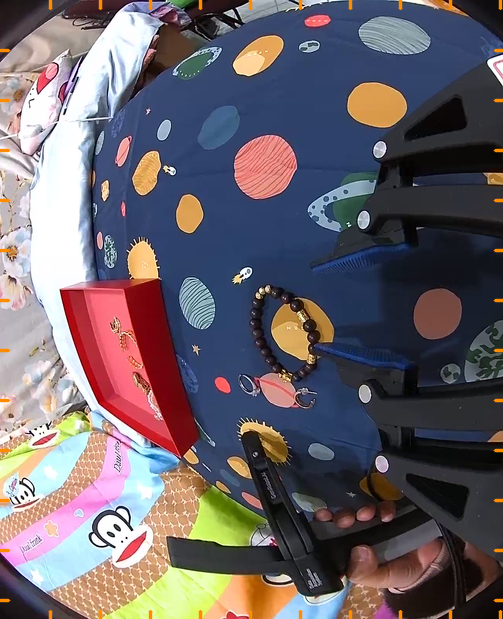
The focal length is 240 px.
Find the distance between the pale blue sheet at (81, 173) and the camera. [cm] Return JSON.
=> {"value_cm": 28.4}
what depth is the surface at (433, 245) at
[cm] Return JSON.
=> {"value_cm": 9.9}
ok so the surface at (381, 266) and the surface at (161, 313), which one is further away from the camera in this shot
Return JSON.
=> {"value": "surface at (161, 313)"}
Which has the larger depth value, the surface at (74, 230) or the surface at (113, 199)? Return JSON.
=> {"value": "surface at (74, 230)"}
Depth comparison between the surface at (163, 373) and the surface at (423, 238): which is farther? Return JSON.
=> {"value": "surface at (163, 373)"}
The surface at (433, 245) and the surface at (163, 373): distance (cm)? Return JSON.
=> {"value_cm": 27.1}
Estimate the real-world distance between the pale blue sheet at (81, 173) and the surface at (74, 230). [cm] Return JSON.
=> {"value_cm": 10.5}
